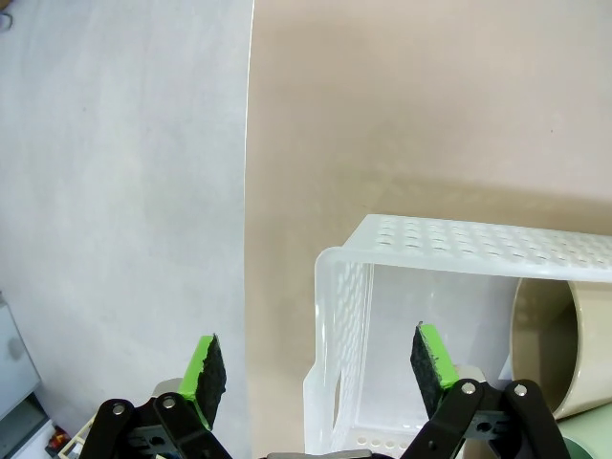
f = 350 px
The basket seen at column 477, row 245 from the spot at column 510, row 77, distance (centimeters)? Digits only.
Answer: 9.1
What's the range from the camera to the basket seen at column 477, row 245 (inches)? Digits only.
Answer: 5.3
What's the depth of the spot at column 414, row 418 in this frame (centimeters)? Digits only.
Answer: 24.2
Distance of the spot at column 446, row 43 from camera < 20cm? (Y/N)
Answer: Y
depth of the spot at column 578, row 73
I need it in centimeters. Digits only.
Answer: 12.7
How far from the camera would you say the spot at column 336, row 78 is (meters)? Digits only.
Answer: 0.170
